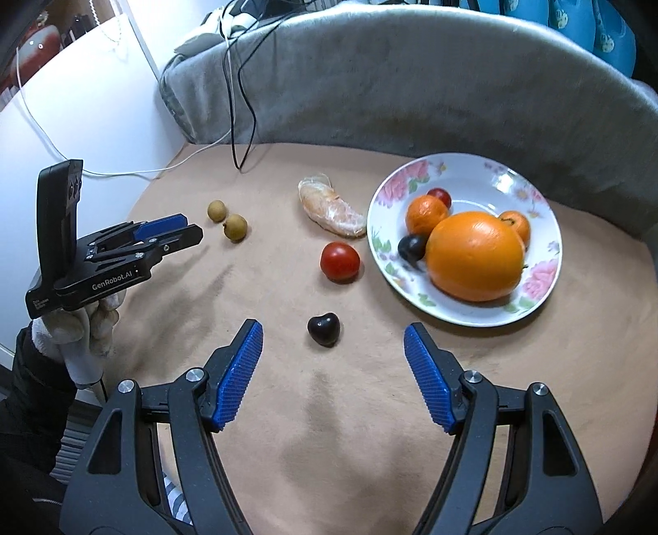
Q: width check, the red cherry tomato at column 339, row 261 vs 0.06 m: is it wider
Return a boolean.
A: False
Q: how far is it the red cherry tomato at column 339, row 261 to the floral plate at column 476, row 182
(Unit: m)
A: 0.16 m
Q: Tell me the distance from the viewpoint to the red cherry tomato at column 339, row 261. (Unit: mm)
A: 200 mm
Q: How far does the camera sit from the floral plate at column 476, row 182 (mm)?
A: 218 mm
